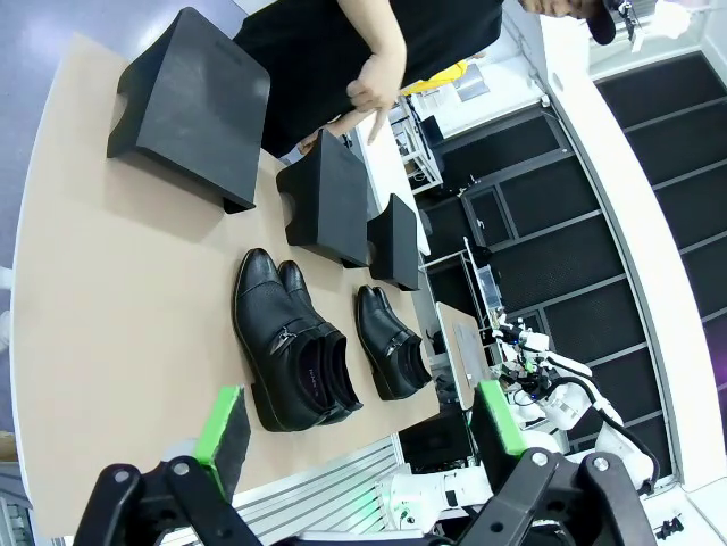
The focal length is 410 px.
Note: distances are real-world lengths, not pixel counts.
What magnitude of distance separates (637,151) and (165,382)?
5.10 metres

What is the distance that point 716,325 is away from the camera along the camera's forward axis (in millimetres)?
3124

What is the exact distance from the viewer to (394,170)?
6.285 ft

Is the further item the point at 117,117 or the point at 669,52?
the point at 669,52

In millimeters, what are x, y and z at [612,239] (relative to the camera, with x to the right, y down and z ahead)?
(2910, -465, 4164)

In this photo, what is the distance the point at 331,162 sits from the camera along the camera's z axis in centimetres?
80.1

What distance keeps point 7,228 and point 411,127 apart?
396.8 cm

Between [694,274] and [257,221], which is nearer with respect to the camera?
[257,221]

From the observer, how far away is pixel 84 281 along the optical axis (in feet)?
1.15

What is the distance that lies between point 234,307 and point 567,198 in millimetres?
4877

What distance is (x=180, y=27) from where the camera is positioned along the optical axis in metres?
0.44

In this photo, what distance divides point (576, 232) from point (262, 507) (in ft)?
15.51

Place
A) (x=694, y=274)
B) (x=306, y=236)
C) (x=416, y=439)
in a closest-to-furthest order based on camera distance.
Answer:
(x=306, y=236) → (x=416, y=439) → (x=694, y=274)

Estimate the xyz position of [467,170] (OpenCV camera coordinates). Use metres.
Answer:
(1.402, -1.461, 5.254)

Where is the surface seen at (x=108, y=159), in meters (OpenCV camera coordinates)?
(-0.309, -0.145, 0.420)

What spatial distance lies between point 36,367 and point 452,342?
2041 mm

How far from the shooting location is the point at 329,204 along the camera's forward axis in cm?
78.8

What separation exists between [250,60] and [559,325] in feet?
14.94

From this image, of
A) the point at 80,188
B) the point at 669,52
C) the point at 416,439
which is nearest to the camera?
the point at 80,188

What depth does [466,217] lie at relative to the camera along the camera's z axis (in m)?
5.15

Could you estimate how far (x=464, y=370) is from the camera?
220.8 cm

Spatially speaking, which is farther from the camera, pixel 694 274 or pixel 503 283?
pixel 503 283

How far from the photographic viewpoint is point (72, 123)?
0.37 metres
